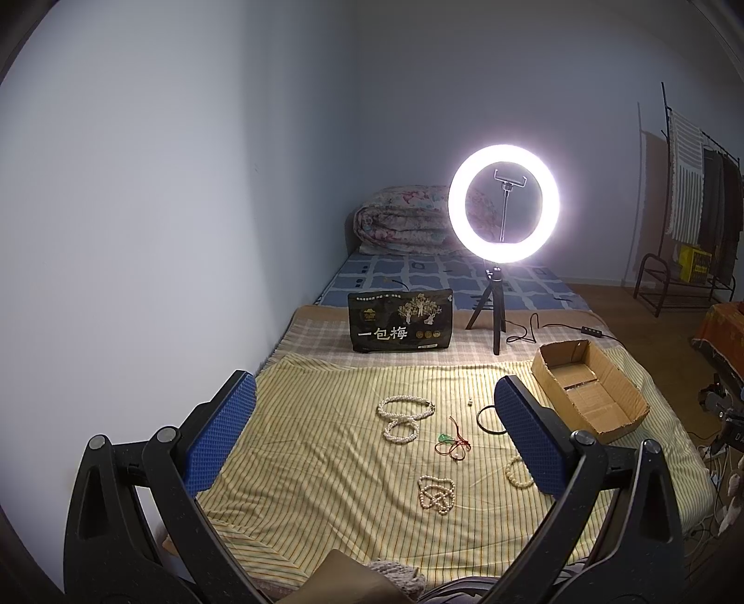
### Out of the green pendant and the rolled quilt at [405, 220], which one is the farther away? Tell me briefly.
That would be the rolled quilt.

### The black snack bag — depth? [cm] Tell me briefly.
Around 64.9 centimetres.

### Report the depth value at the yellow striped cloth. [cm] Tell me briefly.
Depth: 38.9 centimetres.

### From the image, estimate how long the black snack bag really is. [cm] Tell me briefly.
Somewhere around 24.1 centimetres.

